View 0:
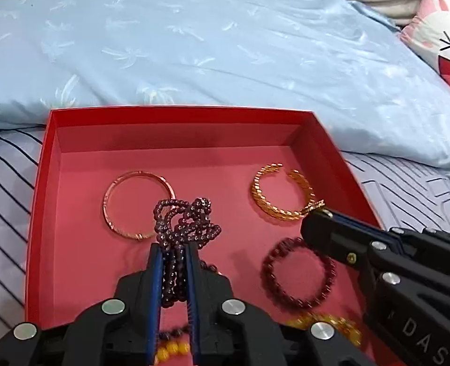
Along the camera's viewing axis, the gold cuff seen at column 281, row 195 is 0.259 m out.
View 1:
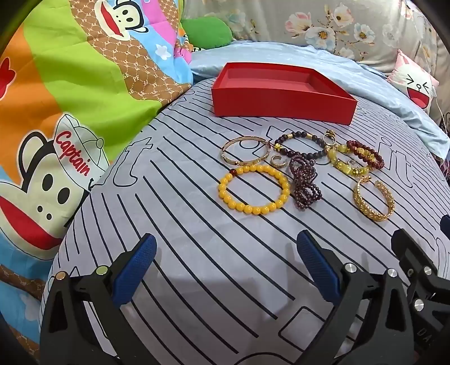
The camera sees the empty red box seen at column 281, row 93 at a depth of 0.218 m.
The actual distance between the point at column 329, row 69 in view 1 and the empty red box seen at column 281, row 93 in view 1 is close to 0.460 m.
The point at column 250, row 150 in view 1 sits 0.202 m from the camera.
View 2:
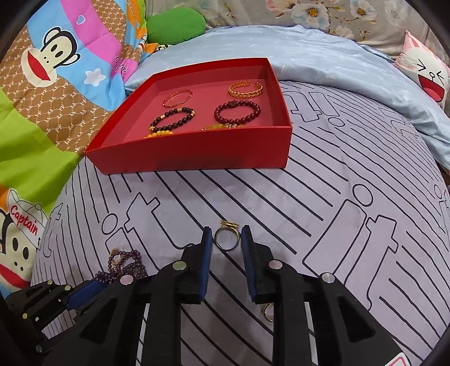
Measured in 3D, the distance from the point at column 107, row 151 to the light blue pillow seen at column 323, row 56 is 0.507 m.
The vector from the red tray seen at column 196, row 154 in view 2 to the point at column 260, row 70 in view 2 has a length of 0.243 m.
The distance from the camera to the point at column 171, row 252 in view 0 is 0.122 m.
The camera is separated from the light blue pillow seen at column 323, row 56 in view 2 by 0.299 m.
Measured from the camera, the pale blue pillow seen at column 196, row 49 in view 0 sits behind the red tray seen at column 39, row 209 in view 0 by 0.168 m.
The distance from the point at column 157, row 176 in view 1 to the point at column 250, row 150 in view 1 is 0.111 m.
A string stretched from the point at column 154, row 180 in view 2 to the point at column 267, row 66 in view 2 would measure 0.271 m.
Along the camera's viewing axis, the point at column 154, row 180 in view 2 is 0.180 m out.
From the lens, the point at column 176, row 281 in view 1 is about 0.111 m away.
